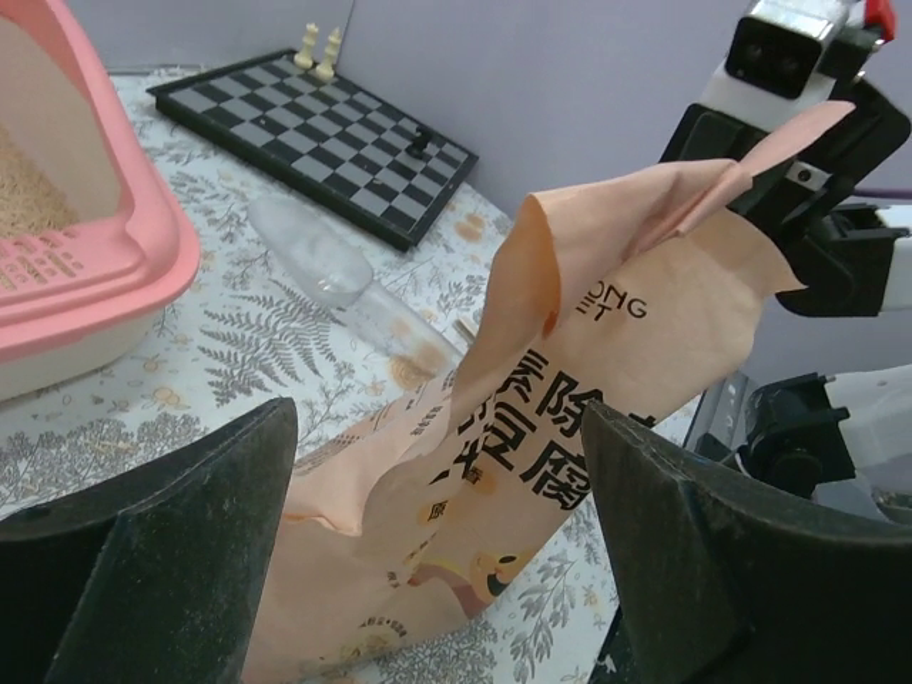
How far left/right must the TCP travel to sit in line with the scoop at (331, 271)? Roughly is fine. 10 centimeters to the left.
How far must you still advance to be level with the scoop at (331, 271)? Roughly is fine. About 28 centimeters.
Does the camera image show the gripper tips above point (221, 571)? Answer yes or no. Yes.
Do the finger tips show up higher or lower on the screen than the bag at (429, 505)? Higher.
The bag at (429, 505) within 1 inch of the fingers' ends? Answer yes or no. no
